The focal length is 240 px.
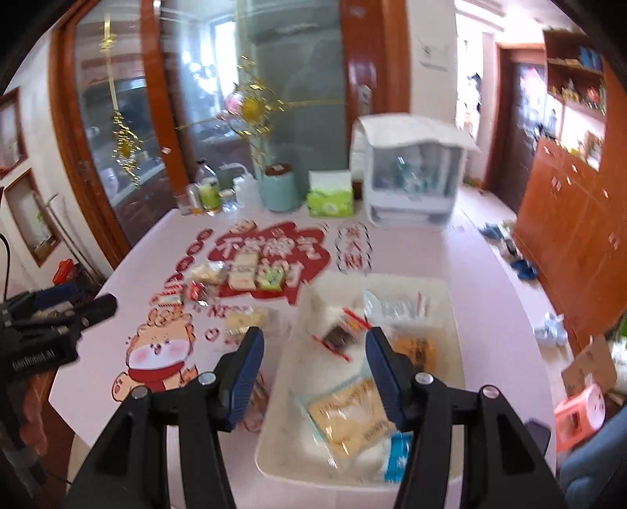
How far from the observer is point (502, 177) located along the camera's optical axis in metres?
2.193

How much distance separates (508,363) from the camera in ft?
1.009

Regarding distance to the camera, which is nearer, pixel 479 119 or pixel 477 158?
pixel 479 119

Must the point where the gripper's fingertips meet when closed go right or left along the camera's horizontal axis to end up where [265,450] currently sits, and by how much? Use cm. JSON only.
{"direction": "left", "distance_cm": 5.7}

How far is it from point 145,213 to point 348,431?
184.2 cm

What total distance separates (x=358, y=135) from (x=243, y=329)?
0.558m

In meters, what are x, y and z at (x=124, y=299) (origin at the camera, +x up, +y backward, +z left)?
(-0.081, -0.489, 0.508)

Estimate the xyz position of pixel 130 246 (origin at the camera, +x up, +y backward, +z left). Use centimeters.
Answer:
(13.3, -110.1, 108.3)

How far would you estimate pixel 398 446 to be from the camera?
23.1 centimetres

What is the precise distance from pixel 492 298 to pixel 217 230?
2.480 ft

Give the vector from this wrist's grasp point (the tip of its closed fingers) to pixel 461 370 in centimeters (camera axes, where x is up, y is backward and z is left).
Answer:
(-9.3, -11.6, -18.9)

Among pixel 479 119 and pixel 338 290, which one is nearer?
pixel 338 290

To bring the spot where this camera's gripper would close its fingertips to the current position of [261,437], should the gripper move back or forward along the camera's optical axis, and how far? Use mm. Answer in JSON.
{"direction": "forward", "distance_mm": 80}

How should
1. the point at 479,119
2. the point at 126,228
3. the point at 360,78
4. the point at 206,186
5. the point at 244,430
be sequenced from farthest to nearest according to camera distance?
the point at 479,119
the point at 126,228
the point at 206,186
the point at 360,78
the point at 244,430

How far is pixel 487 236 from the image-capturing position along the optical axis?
5.629 feet

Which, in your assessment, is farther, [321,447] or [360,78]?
[360,78]

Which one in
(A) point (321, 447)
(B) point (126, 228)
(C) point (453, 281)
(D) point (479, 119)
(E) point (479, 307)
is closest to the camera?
(A) point (321, 447)

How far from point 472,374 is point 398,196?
428 mm

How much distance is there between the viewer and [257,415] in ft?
0.991

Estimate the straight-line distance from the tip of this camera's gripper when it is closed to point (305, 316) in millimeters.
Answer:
254

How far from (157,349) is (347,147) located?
2.440 feet

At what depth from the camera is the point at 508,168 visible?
202.7 cm

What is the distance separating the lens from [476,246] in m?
0.549

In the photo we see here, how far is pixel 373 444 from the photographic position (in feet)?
0.850

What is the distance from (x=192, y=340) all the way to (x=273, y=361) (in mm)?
170

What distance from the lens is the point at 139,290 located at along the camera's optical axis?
51.1cm

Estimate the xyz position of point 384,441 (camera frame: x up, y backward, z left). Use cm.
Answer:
(-23.3, -25.2, -9.5)
